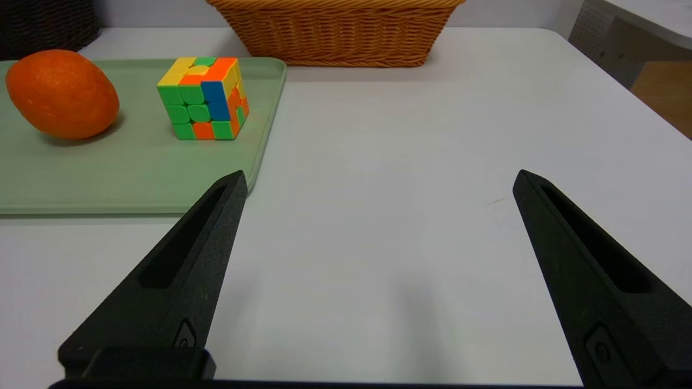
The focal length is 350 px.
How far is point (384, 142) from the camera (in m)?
0.326
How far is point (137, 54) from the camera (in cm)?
48.6
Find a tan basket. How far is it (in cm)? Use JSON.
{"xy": [318, 33], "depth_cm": 41.0}
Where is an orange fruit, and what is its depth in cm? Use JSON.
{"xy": [61, 91], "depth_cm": 28.6}
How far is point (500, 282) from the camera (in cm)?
21.6
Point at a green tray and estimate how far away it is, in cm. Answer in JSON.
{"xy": [133, 170], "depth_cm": 29.4}
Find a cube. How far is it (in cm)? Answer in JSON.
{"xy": [200, 88], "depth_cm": 28.9}
